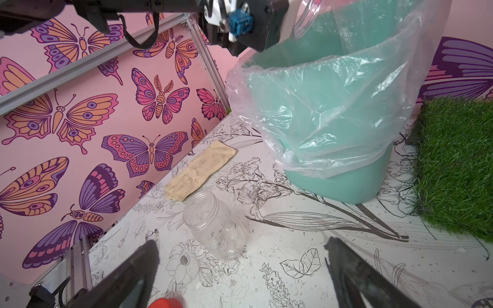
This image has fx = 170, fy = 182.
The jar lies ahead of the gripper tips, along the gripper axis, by 5.5 inches.
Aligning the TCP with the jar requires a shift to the left.
